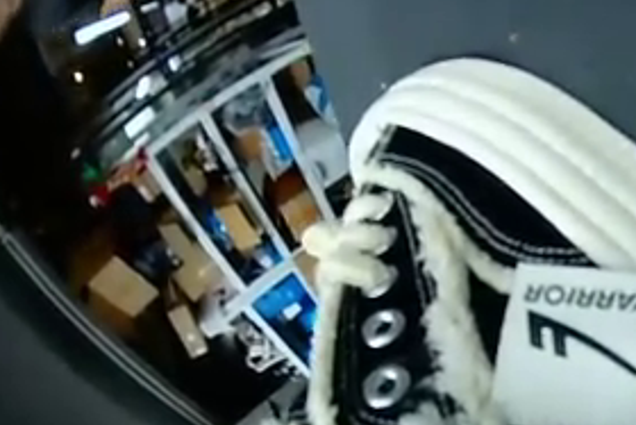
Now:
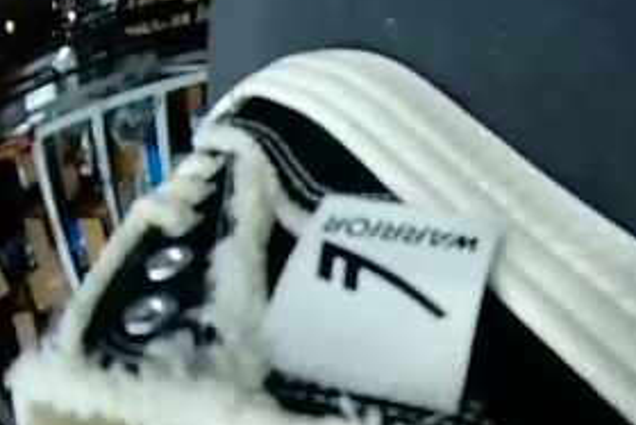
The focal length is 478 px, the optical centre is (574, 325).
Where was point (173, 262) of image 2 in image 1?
[387, 326]
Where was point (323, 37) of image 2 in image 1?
[451, 47]
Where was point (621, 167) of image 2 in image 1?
out of view
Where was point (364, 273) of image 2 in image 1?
[570, 340]
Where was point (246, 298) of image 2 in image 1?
[472, 367]
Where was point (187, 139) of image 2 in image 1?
[312, 105]
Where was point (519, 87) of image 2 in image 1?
out of view
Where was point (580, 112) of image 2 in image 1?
out of view
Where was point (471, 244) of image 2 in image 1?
out of view
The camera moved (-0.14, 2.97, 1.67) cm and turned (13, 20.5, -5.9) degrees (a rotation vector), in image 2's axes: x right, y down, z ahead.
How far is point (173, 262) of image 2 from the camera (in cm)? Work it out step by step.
Match in image 1: (387, 326)
Lens distortion: too large to triangulate
Estimated depth ≈ 7.1 cm
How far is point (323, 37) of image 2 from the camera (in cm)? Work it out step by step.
Match in image 1: (451, 47)
Lens distortion: too large to triangulate
Estimated depth ≈ 14.7 cm
